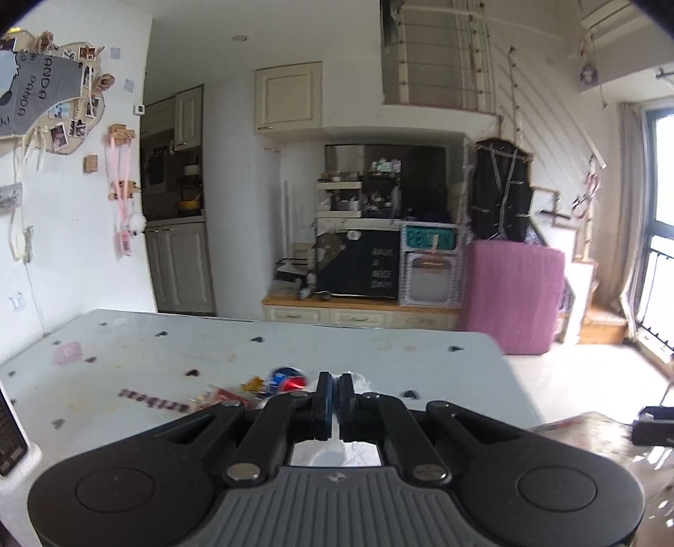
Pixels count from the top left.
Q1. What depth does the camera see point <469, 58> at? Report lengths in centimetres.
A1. Maybe 150.7 centimetres.

